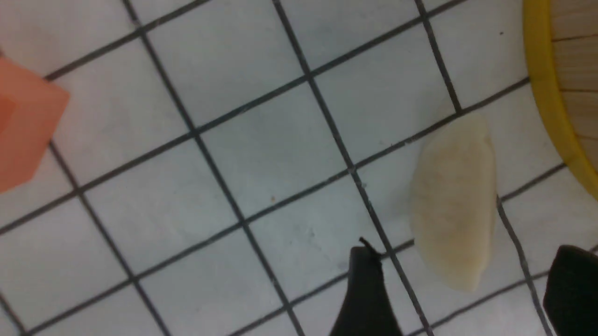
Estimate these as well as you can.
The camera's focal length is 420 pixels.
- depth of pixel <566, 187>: 176 millimeters
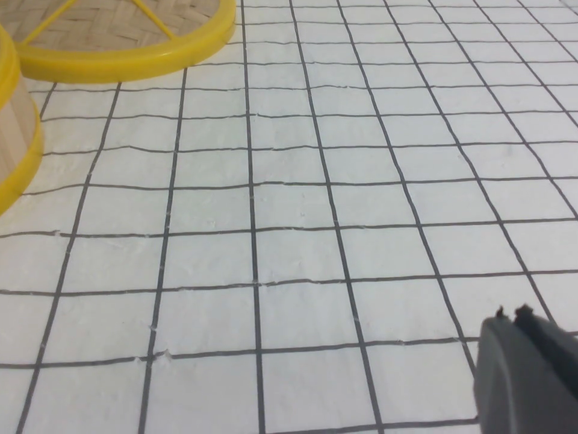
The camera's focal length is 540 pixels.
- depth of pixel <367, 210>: 327 millimeters
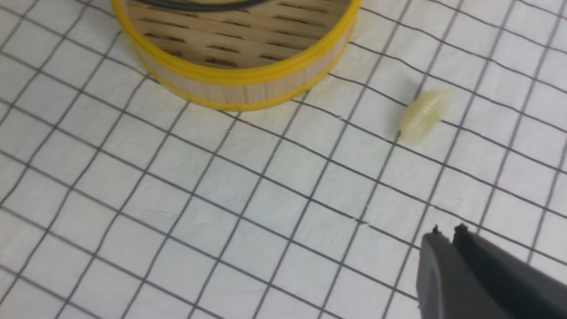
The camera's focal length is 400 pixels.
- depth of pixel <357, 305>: 333 millimeters
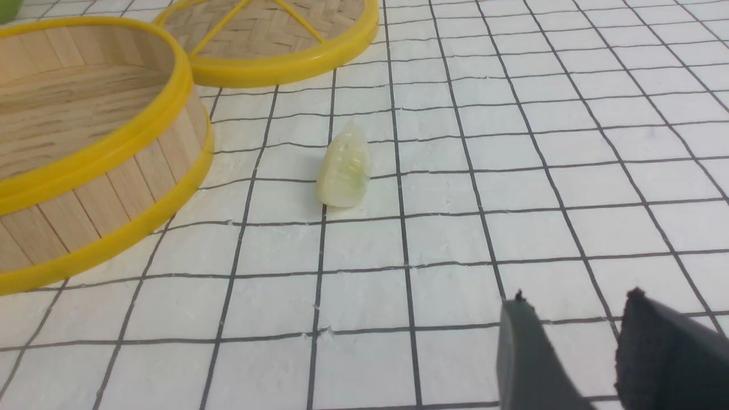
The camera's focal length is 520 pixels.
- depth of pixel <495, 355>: 243 millimeters
